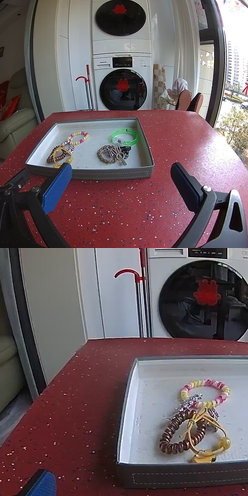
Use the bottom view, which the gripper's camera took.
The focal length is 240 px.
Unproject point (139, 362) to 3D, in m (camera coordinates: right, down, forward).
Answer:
(0.023, -0.015, 0.364)

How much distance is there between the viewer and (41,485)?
0.09 m

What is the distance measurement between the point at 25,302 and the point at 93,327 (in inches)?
13.77

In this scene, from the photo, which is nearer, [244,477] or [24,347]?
[244,477]

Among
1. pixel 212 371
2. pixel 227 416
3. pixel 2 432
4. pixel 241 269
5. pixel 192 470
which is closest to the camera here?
pixel 192 470

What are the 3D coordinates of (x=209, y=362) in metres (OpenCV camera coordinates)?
(0.131, -0.017, 0.350)

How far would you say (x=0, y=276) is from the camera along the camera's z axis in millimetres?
929

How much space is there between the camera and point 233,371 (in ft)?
1.14

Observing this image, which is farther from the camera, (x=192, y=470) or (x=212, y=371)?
(x=212, y=371)

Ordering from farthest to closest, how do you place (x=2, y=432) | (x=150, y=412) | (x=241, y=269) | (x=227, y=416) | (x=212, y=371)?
(x=2, y=432) > (x=241, y=269) > (x=212, y=371) > (x=150, y=412) > (x=227, y=416)

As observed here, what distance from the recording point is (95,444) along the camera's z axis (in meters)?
0.26

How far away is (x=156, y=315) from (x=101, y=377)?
2.930 feet

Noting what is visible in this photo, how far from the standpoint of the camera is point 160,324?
123.4 centimetres

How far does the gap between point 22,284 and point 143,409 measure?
91.7cm

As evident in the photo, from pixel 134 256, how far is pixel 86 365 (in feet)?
2.86

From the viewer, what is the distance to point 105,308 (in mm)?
1257

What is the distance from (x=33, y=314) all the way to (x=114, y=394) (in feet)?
2.69

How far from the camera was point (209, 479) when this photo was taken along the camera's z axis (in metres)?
0.18

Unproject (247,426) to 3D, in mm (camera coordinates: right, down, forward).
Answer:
(144, 61, 243)

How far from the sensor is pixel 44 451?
258 millimetres

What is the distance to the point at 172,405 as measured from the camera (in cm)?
29.9

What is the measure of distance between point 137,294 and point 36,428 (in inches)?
31.70

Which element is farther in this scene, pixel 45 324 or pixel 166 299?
pixel 166 299
